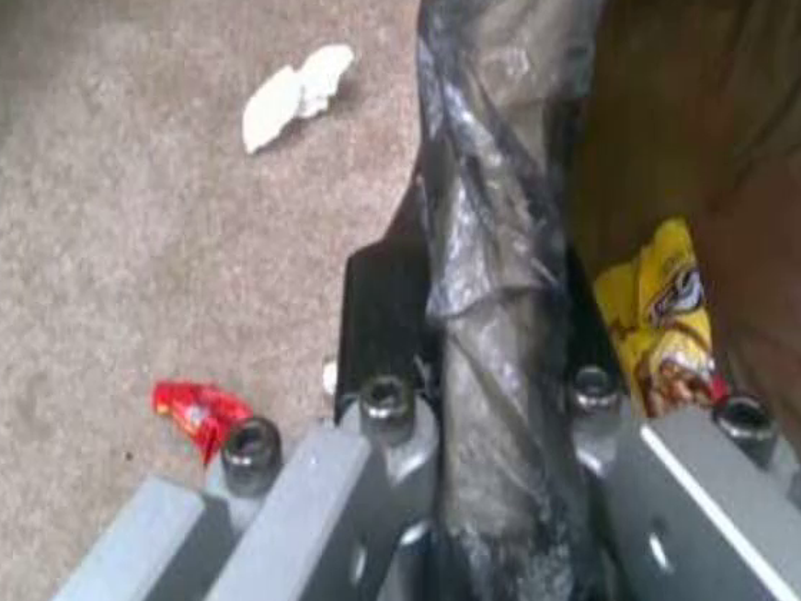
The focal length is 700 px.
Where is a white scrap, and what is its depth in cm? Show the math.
Location: (292, 95)
Edge pixels: (242, 125), (352, 61)
Size in pixels = sqrt((352 - 242)^2 + (125 - 61)^2) = 127 px
True size: about 11.1 cm
Depth = focal length * true size / size in pixels = 700 * 11.1 / 127 = 61.2 cm
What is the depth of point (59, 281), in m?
0.59
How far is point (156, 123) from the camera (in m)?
0.67
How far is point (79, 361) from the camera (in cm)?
55.4
